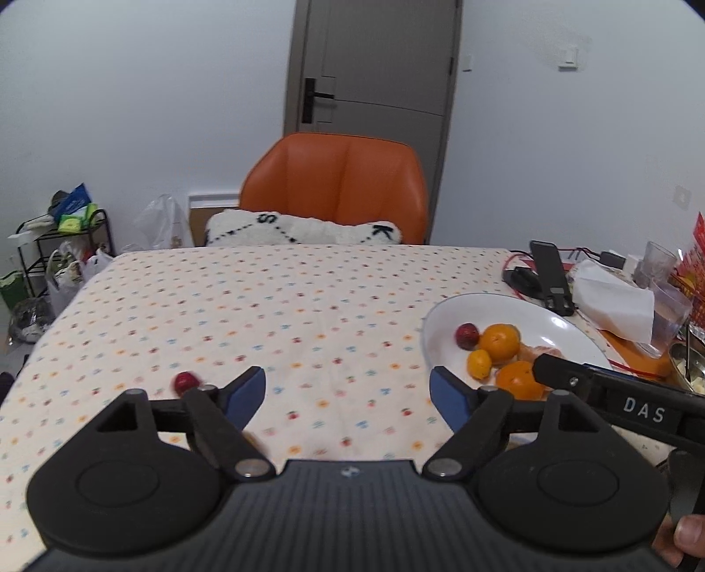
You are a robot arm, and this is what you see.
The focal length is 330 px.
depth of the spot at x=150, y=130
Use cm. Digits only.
126.7

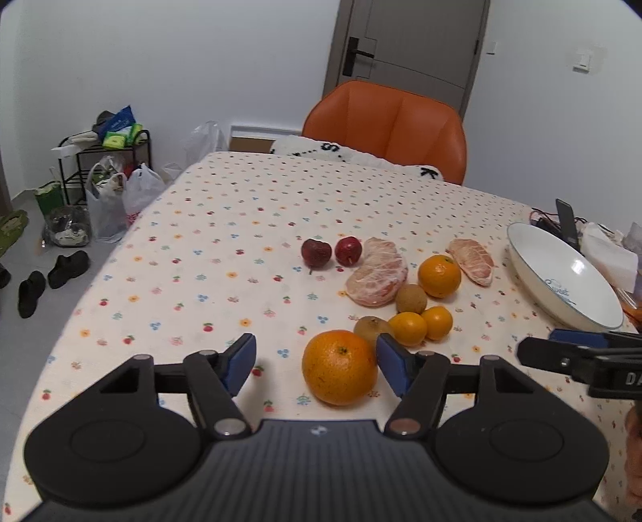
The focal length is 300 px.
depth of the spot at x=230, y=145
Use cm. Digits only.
150.3

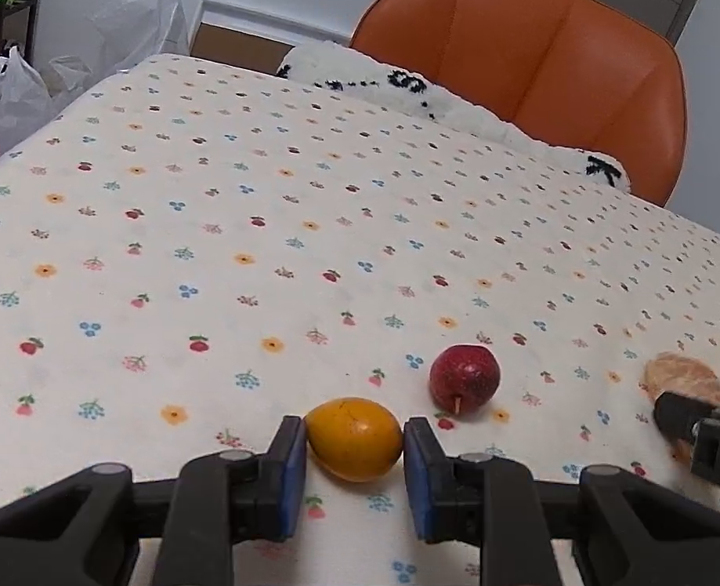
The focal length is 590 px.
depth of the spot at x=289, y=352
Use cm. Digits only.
20.1

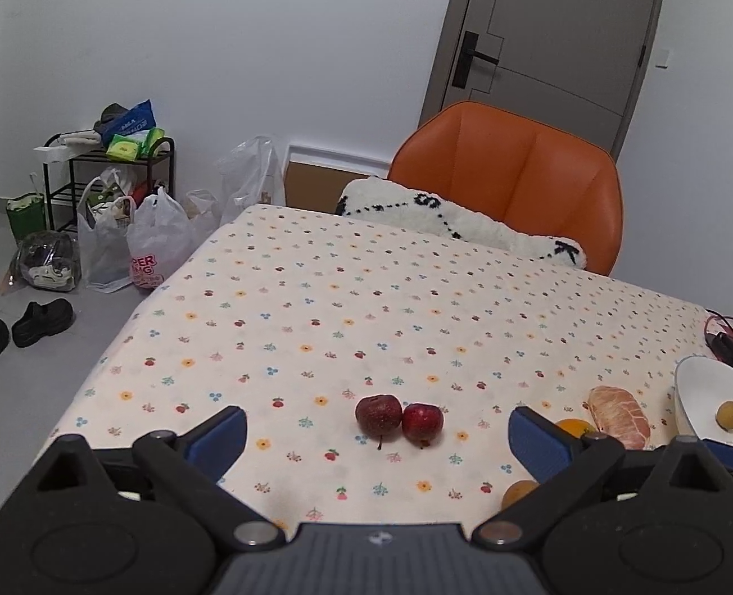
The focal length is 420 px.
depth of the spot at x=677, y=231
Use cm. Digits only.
112.4

